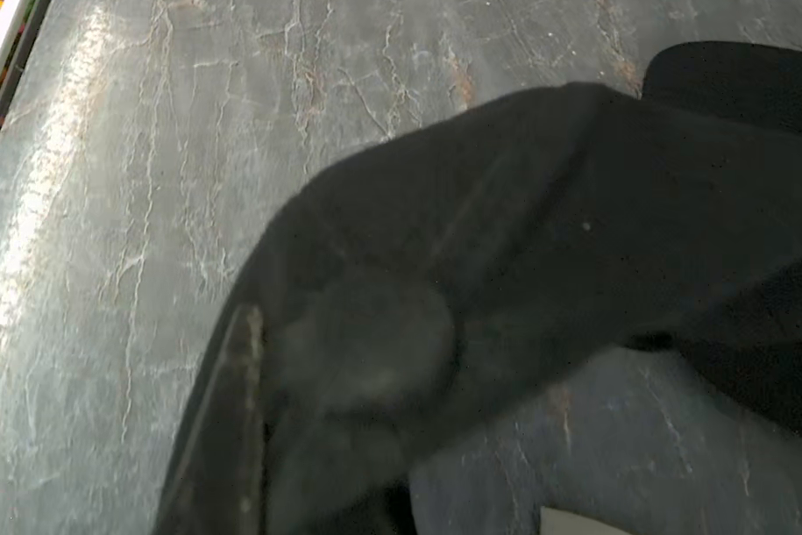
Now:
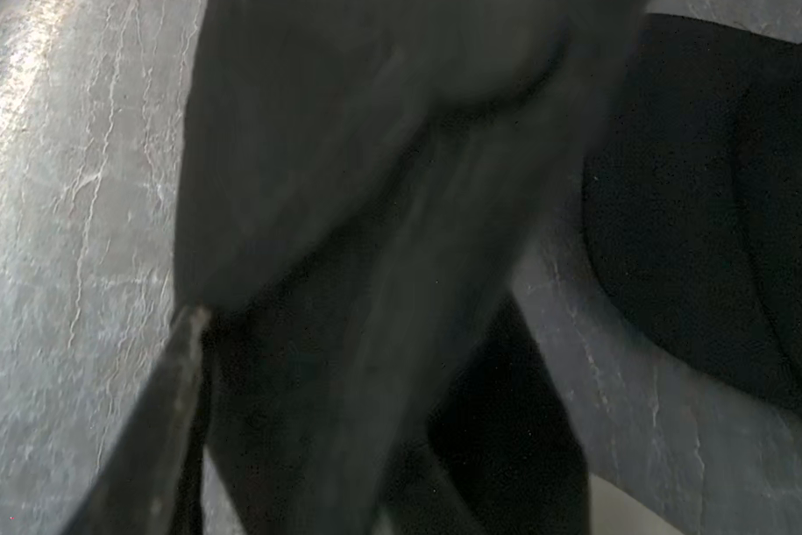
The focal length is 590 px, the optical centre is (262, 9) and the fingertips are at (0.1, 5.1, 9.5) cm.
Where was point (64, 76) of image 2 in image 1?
[101, 157]
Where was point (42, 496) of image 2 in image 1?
out of view
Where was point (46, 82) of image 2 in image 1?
[83, 164]
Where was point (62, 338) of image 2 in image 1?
[115, 432]
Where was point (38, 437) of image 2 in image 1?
out of view
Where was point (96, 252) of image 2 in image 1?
[144, 338]
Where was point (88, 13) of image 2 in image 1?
[120, 90]
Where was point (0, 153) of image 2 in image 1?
[43, 241]
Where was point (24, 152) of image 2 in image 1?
[66, 238]
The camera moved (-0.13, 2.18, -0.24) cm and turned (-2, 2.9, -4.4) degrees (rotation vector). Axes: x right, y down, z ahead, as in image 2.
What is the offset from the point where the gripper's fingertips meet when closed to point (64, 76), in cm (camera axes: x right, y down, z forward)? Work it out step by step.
In image 1: (101, 157)
Lens distortion: small, but non-square pixels can throw off triangulation
Depth by eye ~ 31.3 cm
Right of the camera ~ -10.5 cm
Down from the camera ~ 3.3 cm
Offset = (right, down, depth) - fingertips = (-10.5, 3.3, 31.3) - (0.1, 5.1, 9.5) = (-10.6, -1.8, 21.8) cm
Is that point where the fingertips would close? no
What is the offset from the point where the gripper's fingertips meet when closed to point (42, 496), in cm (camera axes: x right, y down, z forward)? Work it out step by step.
In image 1: out of view, so can't triangulate
Depth by eye ~ 24.3 cm
Right of the camera ~ -9.1 cm
Down from the camera ~ 18.8 cm
Offset = (right, down, depth) - fingertips = (-9.1, 18.8, 24.3) - (0.1, 5.1, 9.5) = (-9.2, 13.7, 14.8) cm
Is that point where the fingertips would close? no
